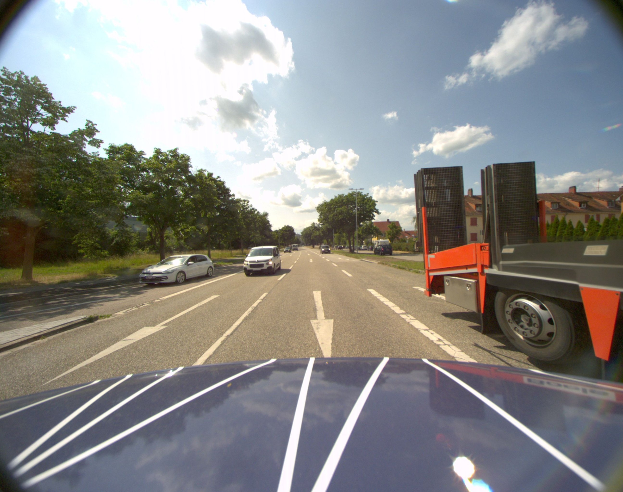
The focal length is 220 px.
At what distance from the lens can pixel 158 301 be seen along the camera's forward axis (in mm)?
7567

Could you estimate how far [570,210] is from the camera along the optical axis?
3784 centimetres

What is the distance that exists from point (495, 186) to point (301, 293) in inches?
240

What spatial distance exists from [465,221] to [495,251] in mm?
965

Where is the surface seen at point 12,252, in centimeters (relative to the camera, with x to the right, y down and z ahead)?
(-3043, 41, 2221)

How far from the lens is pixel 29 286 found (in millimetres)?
10649

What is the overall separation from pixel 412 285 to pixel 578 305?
21.9ft

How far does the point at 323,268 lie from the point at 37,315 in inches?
527

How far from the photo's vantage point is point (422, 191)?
463 cm

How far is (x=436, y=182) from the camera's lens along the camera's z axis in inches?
186

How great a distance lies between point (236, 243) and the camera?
75640 mm

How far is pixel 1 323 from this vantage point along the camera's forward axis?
569cm

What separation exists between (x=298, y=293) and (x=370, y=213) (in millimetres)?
28173

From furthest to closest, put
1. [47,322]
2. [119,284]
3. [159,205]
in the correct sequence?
1. [159,205]
2. [119,284]
3. [47,322]

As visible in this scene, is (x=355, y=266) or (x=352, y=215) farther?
(x=352, y=215)

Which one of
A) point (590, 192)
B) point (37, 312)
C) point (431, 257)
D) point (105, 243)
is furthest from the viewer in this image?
point (590, 192)

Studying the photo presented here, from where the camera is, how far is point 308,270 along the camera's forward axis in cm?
1560

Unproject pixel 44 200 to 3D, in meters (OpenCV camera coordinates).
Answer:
(-15.27, -2.73, 12.43)

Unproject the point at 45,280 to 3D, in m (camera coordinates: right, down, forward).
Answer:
(-14.26, 1.70, 11.66)

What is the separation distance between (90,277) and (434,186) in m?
19.1

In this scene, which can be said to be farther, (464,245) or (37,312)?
(37,312)

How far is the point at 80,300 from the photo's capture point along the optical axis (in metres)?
8.31
